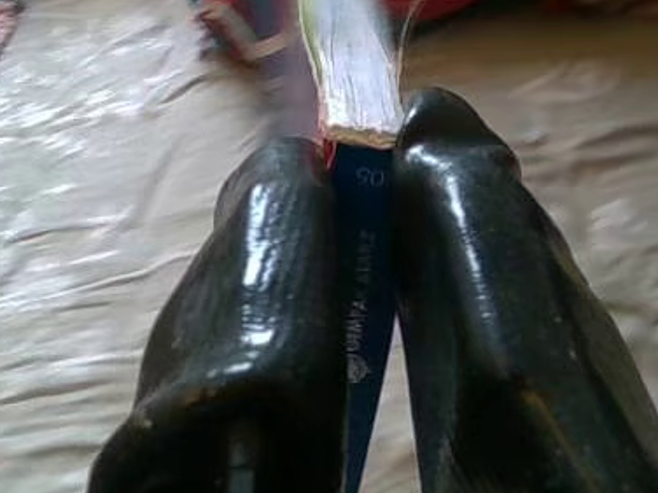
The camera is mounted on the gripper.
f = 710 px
[request] Taking 100 centimetres as the threshold, is point (x=44, y=289) beyond it from the camera?
[reply] No.
[request] Estimate the distance between the camera and point (x=28, y=361). Use centimetres. Just the number.
[reply] 60.5
[request] Need the farther of point (x=130, y=69) and point (x=632, y=226) from the camera.
[reply] point (x=130, y=69)
[request] From the viewpoint of this shot, is point (x=9, y=390) under 30 centimetres away?
[reply] No.
[request] So how far away from us is point (x=67, y=27) in this picture, in centimetres? Just the number.
[reply] 110.2
